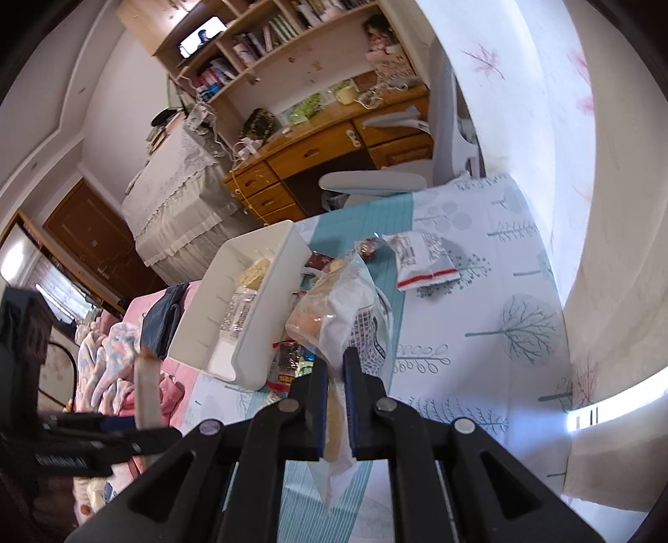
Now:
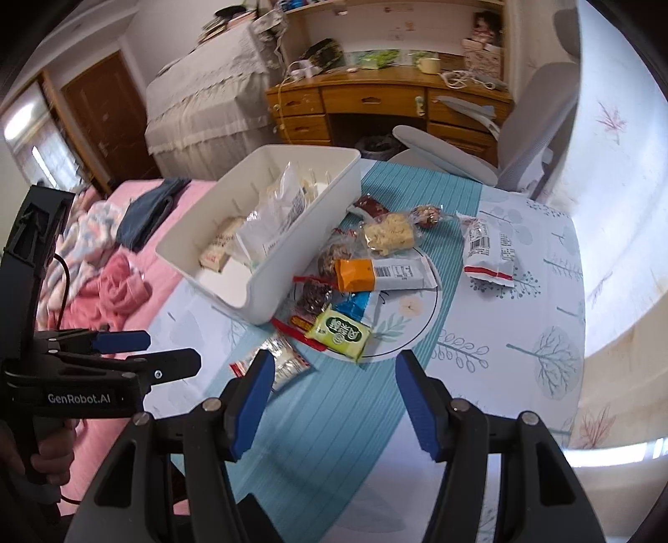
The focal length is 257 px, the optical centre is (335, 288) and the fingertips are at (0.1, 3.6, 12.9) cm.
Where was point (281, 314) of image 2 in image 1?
[271, 376]
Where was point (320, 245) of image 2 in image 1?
[287, 312]
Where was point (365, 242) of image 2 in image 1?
[318, 295]
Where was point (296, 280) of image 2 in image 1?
[275, 346]
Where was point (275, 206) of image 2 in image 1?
[247, 290]
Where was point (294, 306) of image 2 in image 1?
[278, 367]
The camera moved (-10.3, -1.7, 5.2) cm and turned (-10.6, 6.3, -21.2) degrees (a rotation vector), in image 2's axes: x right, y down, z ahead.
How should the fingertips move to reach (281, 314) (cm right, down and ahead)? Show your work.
In image 1: (271, 376)
Lens distortion: too large to triangulate
Depth: about 33.0 cm
Right of the camera: about -7.1 cm
Down from the camera: about 3.4 cm
Offset = (right, down, depth) - fingertips = (-7.1, 3.4, 33.0) - (0.1, 3.6, 12.9) = (-7.2, -0.2, 20.1) cm
Between the fingers? no
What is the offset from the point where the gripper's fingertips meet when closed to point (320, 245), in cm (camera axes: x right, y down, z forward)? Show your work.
In image 1: (287, 312)
Lens distortion: small
With the camera's turn undone = (287, 312) rotated by (10.6, -6.3, 21.2) degrees = (260, 240)
Disparity in x = 260 - 320 = -60 px
Pixels from centre = 260 - 335 = -75 px
Depth = (focal length * move right - pixels from centre * move ahead) / disparity = (257 * (-10.3) - (-75) * 5.2) / (-60) = (-2647.1 - (-390)) / (-60) = -2257.1 / (-60) = 37.6 cm
Right of the camera = (x - centre x) * depth / focal length = (320 - 335) * 37.6 / 257 = -2.2 cm
Down from the camera = (y - centre y) * depth / focal length = (245 - 288) * 37.6 / 257 = -6.3 cm
Offset = (right, down, depth) - fingertips = (-2.2, -6.3, 37.6) - (0.1, 3.6, 12.9) = (-2.3, -9.9, 24.7) cm
Between the fingers? no
